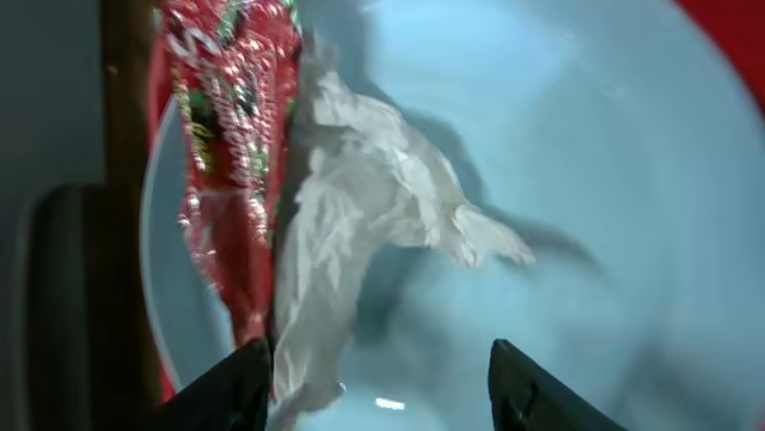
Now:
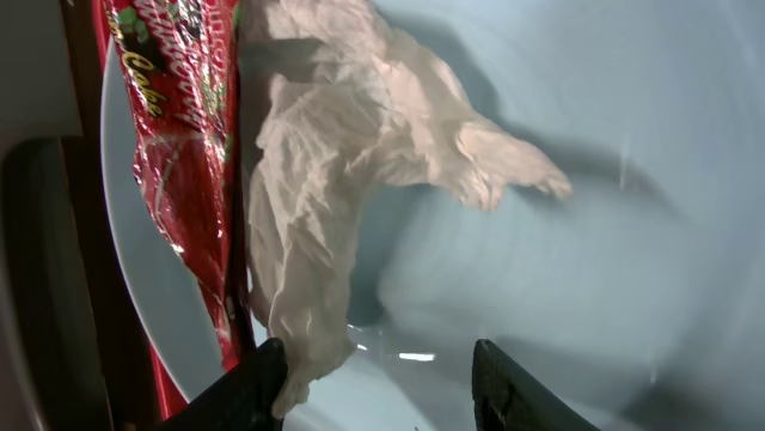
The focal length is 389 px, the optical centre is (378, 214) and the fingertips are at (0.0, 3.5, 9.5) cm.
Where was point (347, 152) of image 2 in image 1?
[368, 214]
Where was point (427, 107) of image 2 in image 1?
[433, 191]
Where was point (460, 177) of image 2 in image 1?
[454, 245]
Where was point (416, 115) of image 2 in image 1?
[424, 196]
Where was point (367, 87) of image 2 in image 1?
[388, 169]
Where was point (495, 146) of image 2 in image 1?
[481, 225]
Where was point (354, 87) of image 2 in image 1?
[377, 168]
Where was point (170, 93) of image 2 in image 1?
[221, 156]
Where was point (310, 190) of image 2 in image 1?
[336, 240]
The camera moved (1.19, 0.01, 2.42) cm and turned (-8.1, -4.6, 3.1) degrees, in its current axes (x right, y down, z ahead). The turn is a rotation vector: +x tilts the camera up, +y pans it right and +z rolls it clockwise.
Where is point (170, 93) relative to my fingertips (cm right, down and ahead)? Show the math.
In image 1: (221, 156)
Lens distortion: small
Corrected for the turn = (221, 156) rotated by (8.1, 4.6, -3.1) degrees = (248, 109)
Shift in x = 248 − 170 = 78 px
Pixels from centre = 248 − 378 = -130 px
Depth = (focal length × move right − pixels from centre × move ahead) / shift = (389 × 1.19 − (-130) × 2.42) / 78 = (462.91 − (-314.6)) / 78 = 777.51 / 78 = 10.0 cm
Right of the camera = (x − centre x) × depth / focal length = (170 − 378) × 10.0 / 389 = -5.3 cm
Down from the camera = (y − centre y) × depth / focal length = (93 − 214) × 10.0 / 389 = -3.1 cm
Offset = (right, down, depth) − fingertips = (-5.3, -3.1, 10.0) − (0.0, 3.5, 9.5) = (-5.3, -6.6, 0.5) cm
Between the fingers? no
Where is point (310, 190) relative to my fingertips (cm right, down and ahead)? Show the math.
In image 1: (336, 240)
Lens distortion: small
Corrected for the turn = (336, 240) rotated by (8.1, 4.6, -3.1) degrees = (367, 186)
Shift in x = 367 − 310 = 57 px
Pixels from centre = 367 − 378 = -11 px
Depth = (focal length × move right − pixels from centre × move ahead) / shift = (389 × 1.19 − (-11) × 2.42) / 57 = (462.91 − (-26.62)) / 57 = 489.53 / 57 = 8.6 cm
Right of the camera = (x − centre x) × depth / focal length = (310 − 378) × 8.6 / 389 = -1.5 cm
Down from the camera = (y − centre y) × depth / focal length = (190 − 214) × 8.6 / 389 = -0.5 cm
Offset = (right, down, depth) − fingertips = (-1.5, -0.5, 8.6) − (0.0, 3.5, 9.5) = (-1.5, -4.0, -0.9) cm
Between the fingers? no
